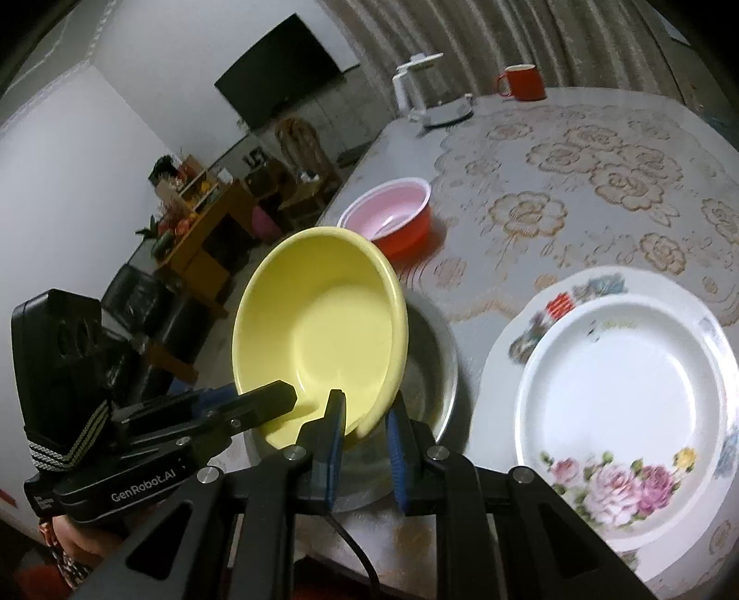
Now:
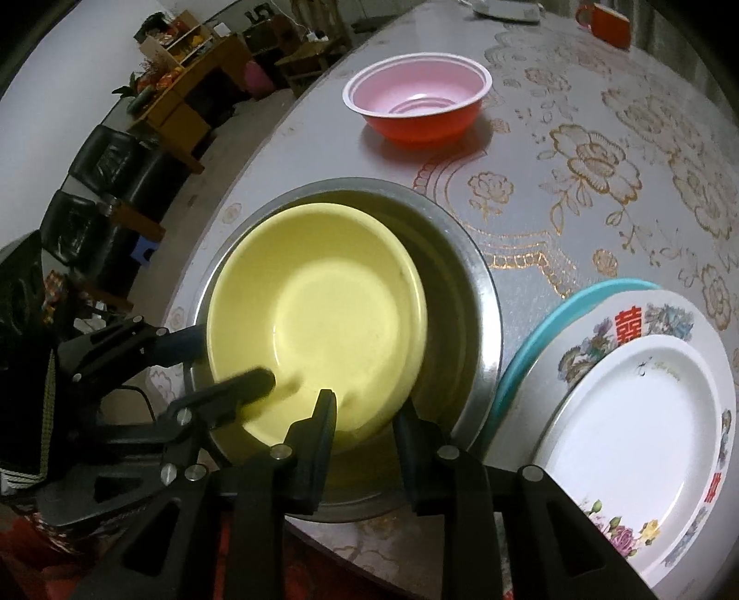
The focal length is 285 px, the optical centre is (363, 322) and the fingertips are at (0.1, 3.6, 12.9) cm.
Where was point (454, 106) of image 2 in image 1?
[407, 221]
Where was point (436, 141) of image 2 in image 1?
[406, 249]
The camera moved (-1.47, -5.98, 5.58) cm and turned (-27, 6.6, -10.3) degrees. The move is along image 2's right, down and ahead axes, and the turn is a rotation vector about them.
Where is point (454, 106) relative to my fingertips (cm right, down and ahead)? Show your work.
Match in image 1: (407, 221)
Lens distortion: too large to triangulate
Depth by eye ~ 13.3 cm
Right of the camera ~ 5.7 cm
Down from the camera ~ -13.6 cm
From the fingertips = (right, down, depth) - fingertips = (5.7, -13.6, 13.3) - (0.1, 3.6, 12.9) = (5.6, -17.2, 0.4) cm
Between the fingers? no
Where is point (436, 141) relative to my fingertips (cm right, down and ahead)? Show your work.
Match in image 1: (406, 249)
Lens distortion: too large to triangulate
Depth by eye ~ 17.7 cm
Right of the camera ~ 5.5 cm
Down from the camera ~ -13.6 cm
From the fingertips = (right, down, depth) - fingertips = (5.5, -13.6, 17.7) - (0.1, 3.6, 12.9) = (5.4, -17.2, 4.8) cm
Between the fingers? no
